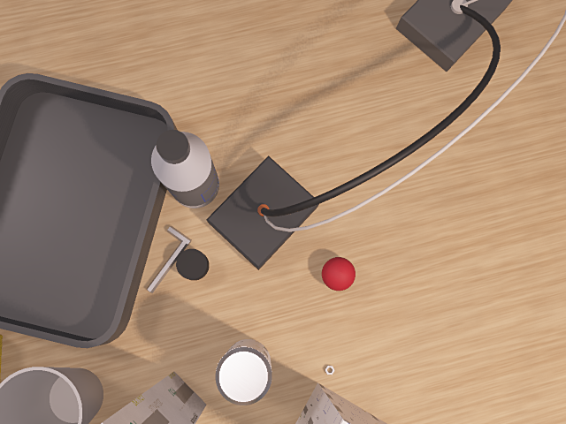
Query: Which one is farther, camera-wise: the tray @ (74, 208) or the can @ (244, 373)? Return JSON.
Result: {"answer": "tray"}
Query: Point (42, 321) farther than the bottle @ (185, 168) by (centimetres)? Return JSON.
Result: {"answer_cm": 10.4}
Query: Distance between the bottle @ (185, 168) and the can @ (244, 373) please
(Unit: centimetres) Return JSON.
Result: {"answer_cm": 20.3}
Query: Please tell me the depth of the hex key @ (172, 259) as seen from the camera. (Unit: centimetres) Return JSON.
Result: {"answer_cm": 64.5}
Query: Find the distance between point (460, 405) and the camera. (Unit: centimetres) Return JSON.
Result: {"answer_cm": 63.5}
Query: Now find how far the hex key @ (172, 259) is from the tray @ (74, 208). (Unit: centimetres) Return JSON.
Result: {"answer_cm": 13.5}
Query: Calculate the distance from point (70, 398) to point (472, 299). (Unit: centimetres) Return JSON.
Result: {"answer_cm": 48.5}
